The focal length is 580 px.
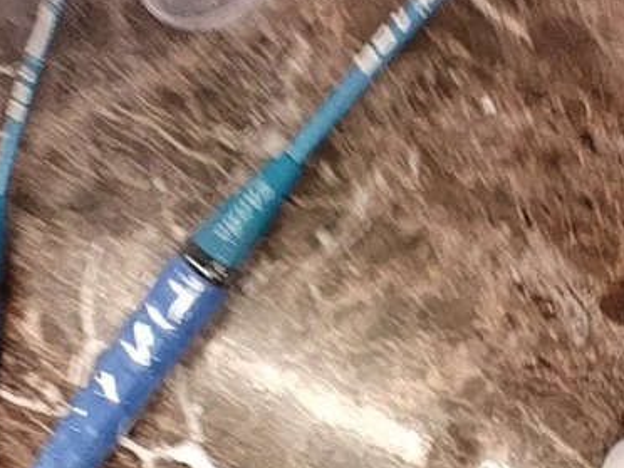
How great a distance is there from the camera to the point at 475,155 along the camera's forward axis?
0.600 ft

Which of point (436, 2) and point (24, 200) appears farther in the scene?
point (24, 200)

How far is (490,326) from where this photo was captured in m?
0.183

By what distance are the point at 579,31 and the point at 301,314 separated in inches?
5.47

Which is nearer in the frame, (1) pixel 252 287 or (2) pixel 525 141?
(2) pixel 525 141

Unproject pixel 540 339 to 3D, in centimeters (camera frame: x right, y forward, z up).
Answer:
(7.6, 17.8, -3.5)

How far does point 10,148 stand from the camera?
241mm

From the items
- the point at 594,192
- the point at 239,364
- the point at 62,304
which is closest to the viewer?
the point at 594,192

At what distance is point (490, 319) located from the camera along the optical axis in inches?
7.22

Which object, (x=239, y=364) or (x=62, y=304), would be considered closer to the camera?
(x=239, y=364)

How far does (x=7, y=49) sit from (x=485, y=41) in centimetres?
22.9

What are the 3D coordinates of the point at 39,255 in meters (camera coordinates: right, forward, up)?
(-0.129, 0.252, -0.009)

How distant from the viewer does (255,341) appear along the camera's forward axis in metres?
0.214

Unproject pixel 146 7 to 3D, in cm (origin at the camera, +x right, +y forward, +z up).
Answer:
(-7.1, 22.6, 9.6)

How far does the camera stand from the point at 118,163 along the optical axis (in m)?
0.233

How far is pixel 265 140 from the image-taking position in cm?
20.9

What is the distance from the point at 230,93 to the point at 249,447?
0.452ft

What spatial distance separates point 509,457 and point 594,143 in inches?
4.37

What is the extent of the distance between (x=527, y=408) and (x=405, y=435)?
0.147ft

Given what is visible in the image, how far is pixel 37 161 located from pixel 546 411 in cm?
24.1

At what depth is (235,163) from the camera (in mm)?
213

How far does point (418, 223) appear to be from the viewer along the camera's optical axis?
0.626 ft

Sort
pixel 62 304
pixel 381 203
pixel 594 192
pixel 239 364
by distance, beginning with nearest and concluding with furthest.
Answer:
pixel 594 192 < pixel 381 203 < pixel 239 364 < pixel 62 304
